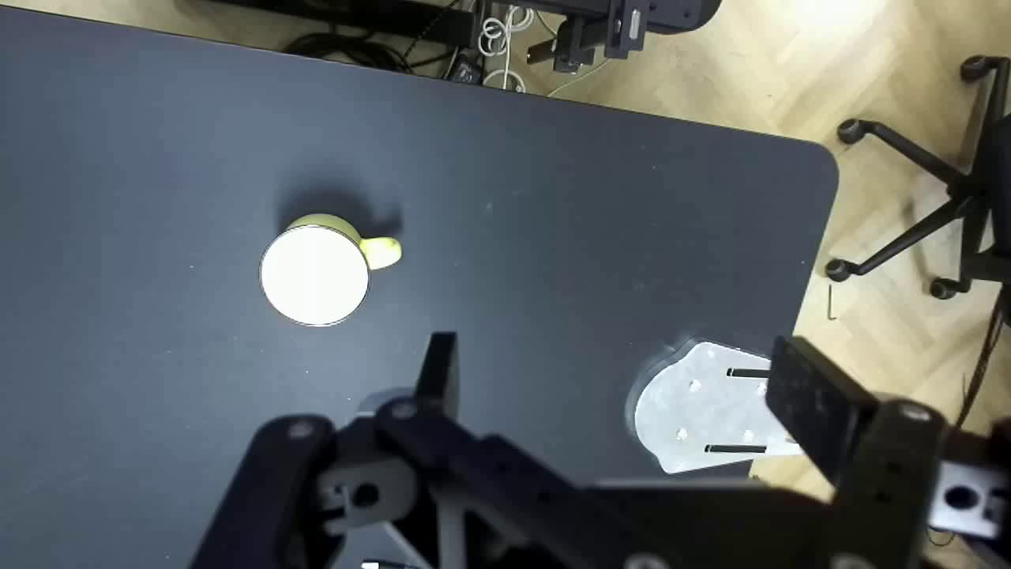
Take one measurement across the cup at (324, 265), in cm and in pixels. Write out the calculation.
Real size ≈ 9.0 cm
Opposite edges: (285, 231), (363, 298)
Apparent size = √((363 - 285)² + (298 - 231)²) = 103 px
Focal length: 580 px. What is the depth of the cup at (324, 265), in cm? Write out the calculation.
Depth = focal length × real size / apparent size = 580 × 9.0 / 103 = 50.7 cm
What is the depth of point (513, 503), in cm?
8.3
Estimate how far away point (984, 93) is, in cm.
154.2
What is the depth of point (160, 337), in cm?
58.9
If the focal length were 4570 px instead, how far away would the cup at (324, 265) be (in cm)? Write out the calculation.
Depth = focal length × real size / apparent size = 4570 × 9.0 / 103 = 399.3 cm
